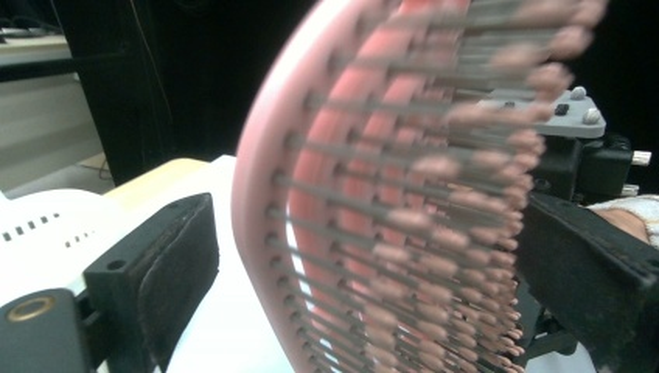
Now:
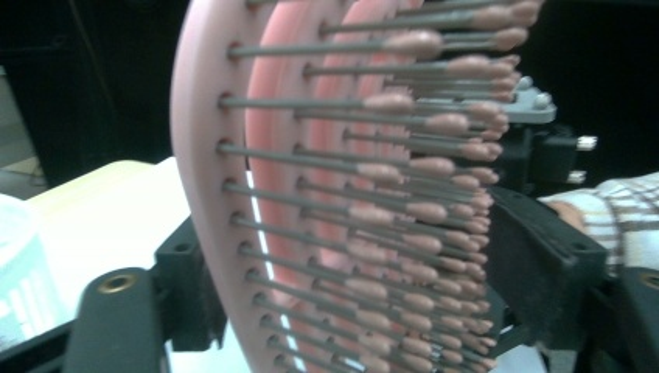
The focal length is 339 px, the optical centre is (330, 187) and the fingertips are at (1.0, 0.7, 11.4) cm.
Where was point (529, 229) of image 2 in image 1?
[590, 242]
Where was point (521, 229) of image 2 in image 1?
[581, 242]
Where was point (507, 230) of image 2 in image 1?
[558, 242]
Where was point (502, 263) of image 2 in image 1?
[553, 274]
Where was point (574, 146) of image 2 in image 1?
[629, 160]
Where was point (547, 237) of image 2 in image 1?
[615, 251]
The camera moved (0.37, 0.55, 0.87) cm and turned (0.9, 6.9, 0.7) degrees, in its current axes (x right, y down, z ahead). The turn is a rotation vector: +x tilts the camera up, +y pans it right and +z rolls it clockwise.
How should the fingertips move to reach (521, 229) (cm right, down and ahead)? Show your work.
Same point in image 1: (581, 242)
Lens distortion: small, but there's too little parallax to triangulate reliably
Estimated depth: about 8.3 cm
Right of the camera = (x - centre x) * depth / focal length = (521 - 330) * 8.3 / 339 = 4.7 cm
Down from the camera = (y - centre y) * depth / focal length = (229 - 187) * 8.3 / 339 = 1.0 cm
Offset = (right, down, depth) - fingertips = (4.7, 1.0, 8.3) - (1.0, 0.7, 11.4) = (3.7, 0.3, -3.1) cm
Would the fingertips close on that exact spot? maybe
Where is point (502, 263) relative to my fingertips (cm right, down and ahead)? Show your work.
Same point in image 1: (553, 274)
Lens distortion: small
Without the rotation = (553, 274) rotated by (-0.9, -6.9, -0.7) degrees = (500, 271)
Shift in y = 271 - 263 = 8 px, too small to triangulate
Estimated depth: about 8.9 cm
Right of the camera = (x - centre x) * depth / focal length = (502 - 330) * 8.9 / 339 = 4.5 cm
Down from the camera = (y - centre y) * depth / focal length = (263 - 187) * 8.9 / 339 = 2.0 cm
Offset = (right, down, depth) - fingertips = (4.5, 2.0, 8.9) - (1.0, 0.7, 11.4) = (3.5, 1.3, -2.5) cm
Would the fingertips close on that exact spot? maybe
